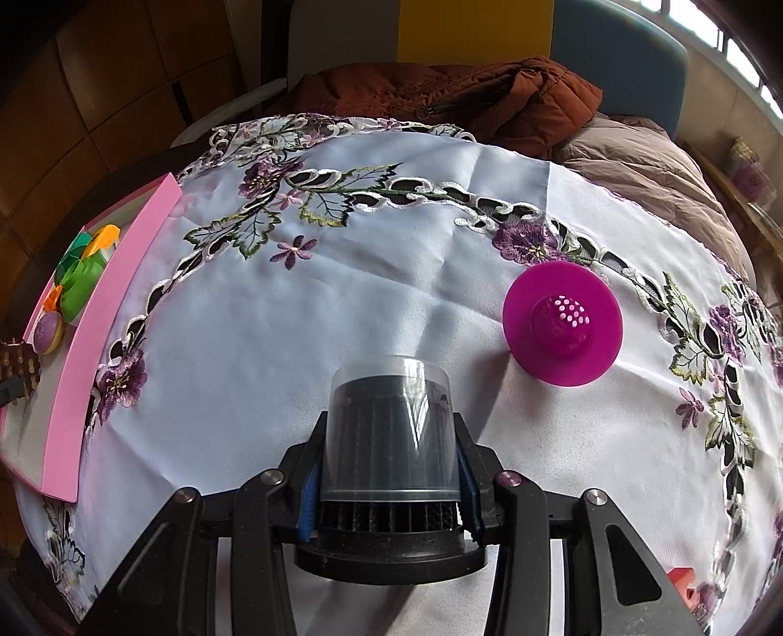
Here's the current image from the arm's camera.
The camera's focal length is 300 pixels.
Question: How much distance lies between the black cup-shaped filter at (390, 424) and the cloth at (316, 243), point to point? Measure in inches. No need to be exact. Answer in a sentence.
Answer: The Euclidean distance from the black cup-shaped filter at (390, 424) to the cloth at (316, 243) measures 5 in.

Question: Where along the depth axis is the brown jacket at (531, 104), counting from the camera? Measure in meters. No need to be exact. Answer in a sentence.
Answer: The brown jacket at (531, 104) is at a depth of 0.31 m.

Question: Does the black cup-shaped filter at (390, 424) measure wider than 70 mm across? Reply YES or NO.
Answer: NO

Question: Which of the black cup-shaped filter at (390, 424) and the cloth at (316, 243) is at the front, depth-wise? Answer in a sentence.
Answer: Between the black cup-shaped filter at (390, 424) and the cloth at (316, 243), the one more in the foreground is the black cup-shaped filter.

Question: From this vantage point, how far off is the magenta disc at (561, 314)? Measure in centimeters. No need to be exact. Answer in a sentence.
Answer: The distance between the lens and the magenta disc at (561, 314) is 11 cm.

